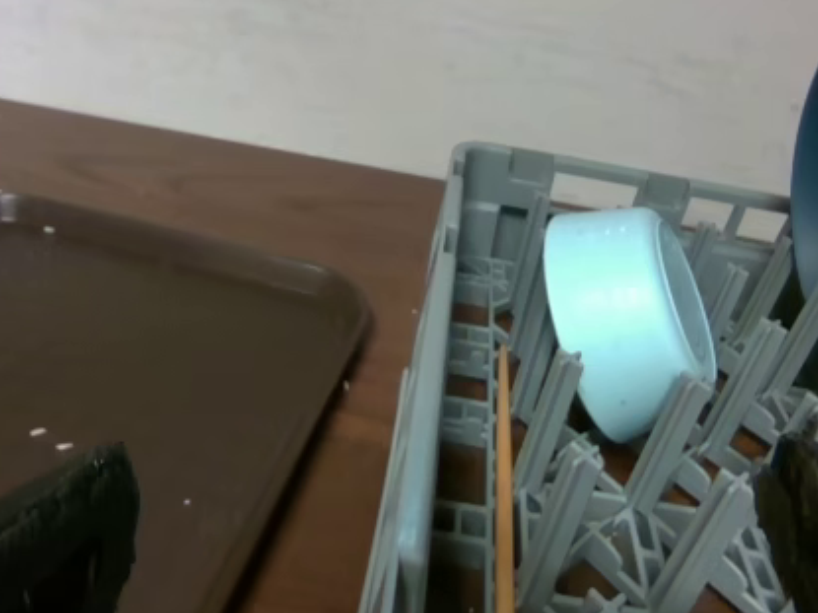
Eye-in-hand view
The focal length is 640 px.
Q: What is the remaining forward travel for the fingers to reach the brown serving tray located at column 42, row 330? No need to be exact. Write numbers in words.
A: Two hundred twenty-eight millimetres.
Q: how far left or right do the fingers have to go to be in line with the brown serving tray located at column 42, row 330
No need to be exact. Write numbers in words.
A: Two hundred eighteen millimetres left.
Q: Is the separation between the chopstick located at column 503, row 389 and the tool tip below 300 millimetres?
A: Yep.
